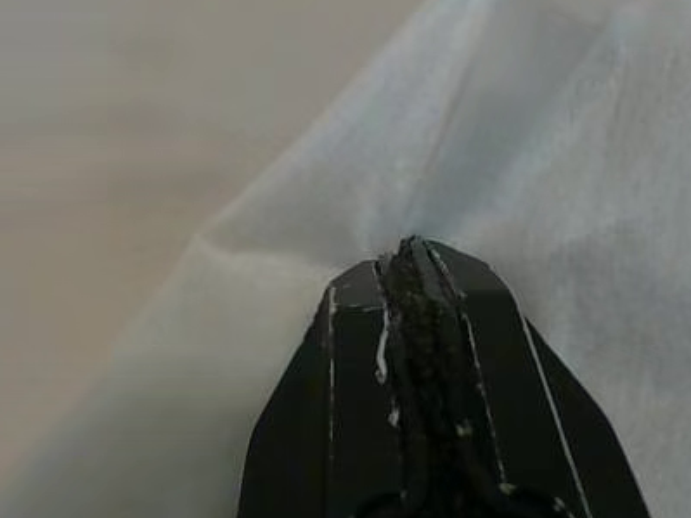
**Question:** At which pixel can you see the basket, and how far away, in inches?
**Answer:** I can't spot any basket.

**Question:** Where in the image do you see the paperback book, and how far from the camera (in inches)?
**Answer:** There isn't a paperback book in this view.

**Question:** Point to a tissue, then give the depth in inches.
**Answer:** [674, 187], 3.7 inches

